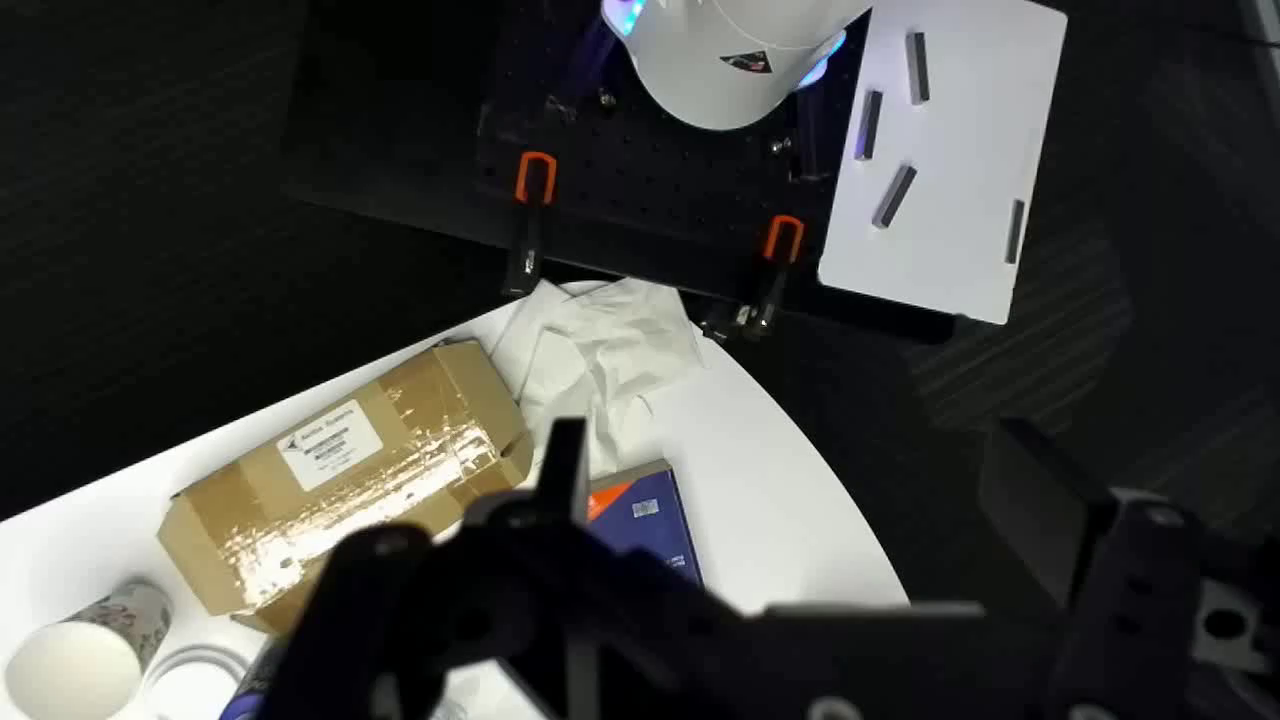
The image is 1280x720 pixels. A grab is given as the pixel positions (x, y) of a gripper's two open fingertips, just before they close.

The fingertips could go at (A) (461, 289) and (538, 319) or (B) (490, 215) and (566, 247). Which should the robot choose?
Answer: B

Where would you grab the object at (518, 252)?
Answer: [[501, 229], [555, 239]]

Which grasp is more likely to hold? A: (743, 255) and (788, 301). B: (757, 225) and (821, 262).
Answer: A

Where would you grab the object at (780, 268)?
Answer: [[736, 268], [794, 293]]

